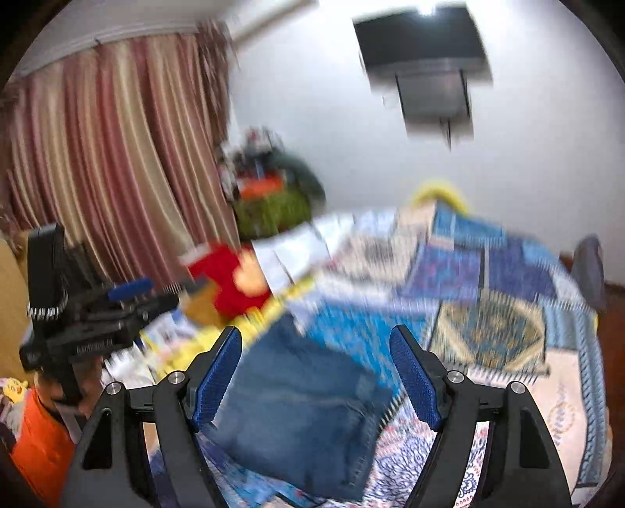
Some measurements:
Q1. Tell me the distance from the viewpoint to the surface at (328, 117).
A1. 1.45 m

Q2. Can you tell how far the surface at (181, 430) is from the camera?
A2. 0.05 m

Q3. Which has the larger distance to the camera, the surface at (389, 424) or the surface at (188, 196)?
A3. The surface at (188, 196)

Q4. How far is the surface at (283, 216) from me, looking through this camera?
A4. 1.69 m

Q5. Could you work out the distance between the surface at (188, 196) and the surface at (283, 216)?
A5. 0.78 m

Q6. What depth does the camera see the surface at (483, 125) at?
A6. 0.92 m

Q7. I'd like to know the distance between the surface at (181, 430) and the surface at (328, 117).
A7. 1.76 m

